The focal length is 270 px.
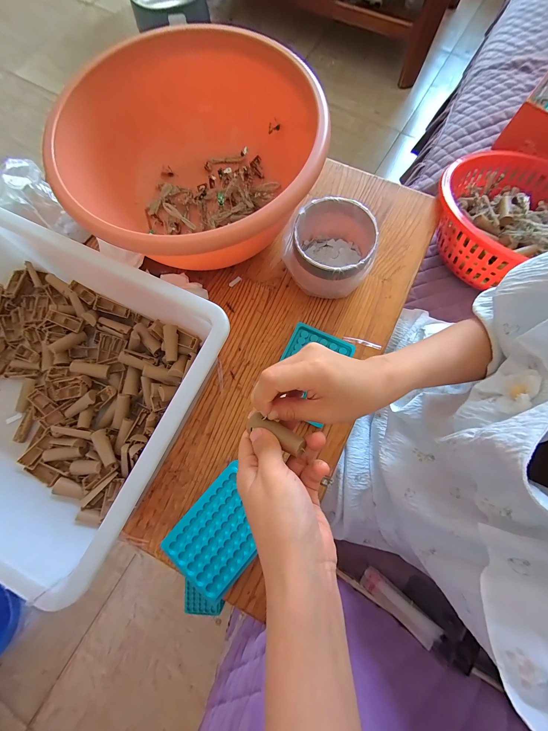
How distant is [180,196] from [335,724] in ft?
1.983

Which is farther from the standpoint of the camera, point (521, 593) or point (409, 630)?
point (409, 630)

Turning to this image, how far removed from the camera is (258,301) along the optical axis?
0.442m

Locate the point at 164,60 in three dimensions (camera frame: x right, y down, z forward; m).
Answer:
(-0.150, -0.420, 0.376)

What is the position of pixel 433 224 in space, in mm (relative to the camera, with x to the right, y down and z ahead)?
(273, -241, 466)

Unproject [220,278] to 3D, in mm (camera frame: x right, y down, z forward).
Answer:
(-88, -144, 452)

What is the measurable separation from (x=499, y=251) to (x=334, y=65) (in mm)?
1550

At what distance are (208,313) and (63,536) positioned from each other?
297 millimetres

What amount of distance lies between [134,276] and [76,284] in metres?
0.165

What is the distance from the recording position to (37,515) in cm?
31.7

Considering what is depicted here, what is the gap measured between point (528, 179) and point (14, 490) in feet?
3.225

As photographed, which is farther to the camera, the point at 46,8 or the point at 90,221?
the point at 46,8

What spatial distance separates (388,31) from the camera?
115.1cm

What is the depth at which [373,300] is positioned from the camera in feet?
1.438

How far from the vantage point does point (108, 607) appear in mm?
783

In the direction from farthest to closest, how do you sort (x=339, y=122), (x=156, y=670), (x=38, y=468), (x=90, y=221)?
(x=339, y=122) → (x=156, y=670) → (x=38, y=468) → (x=90, y=221)

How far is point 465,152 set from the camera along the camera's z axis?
614 millimetres

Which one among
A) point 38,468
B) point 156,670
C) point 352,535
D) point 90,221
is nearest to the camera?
point 90,221

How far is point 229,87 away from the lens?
401 millimetres

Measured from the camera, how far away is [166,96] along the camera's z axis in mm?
404

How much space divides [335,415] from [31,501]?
1.259ft

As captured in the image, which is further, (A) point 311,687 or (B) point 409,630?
(B) point 409,630

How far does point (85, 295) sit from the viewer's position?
407 mm
